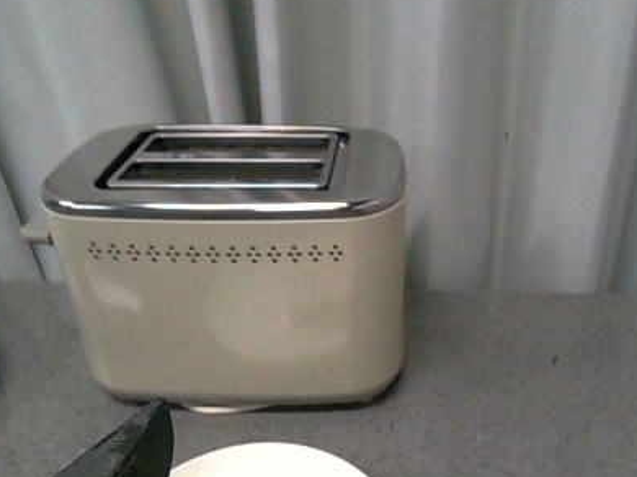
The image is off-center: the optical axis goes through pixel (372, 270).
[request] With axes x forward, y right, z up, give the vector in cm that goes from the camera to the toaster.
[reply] (43.1, -9.3, 1.0)
